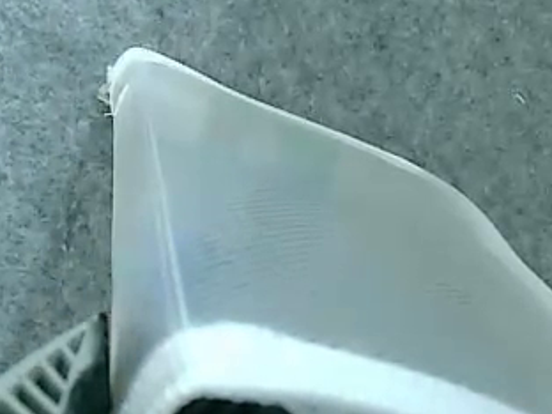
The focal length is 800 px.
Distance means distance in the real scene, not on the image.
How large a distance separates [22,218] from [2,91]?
0.041 metres

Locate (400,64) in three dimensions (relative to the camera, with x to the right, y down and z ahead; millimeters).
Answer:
(45, -51, 300)

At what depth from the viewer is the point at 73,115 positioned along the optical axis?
0.851ft

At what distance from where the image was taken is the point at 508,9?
0.315m

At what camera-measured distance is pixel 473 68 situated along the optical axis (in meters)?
0.309

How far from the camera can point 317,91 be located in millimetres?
288

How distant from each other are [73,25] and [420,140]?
13.0 centimetres

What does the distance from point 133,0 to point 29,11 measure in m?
0.035

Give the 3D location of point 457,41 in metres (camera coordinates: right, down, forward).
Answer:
(0.066, -0.060, 0.308)

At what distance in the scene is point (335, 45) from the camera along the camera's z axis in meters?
0.292

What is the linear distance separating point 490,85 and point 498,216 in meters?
0.049

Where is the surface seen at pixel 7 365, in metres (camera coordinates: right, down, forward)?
(-0.086, 0.051, 0.247)

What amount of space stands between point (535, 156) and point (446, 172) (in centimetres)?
3.7

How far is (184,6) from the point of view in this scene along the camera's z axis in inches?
10.81

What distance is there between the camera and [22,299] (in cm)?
25.0

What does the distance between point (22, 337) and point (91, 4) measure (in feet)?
0.366

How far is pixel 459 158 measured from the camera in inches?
11.99

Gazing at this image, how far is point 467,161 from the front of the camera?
1.003ft
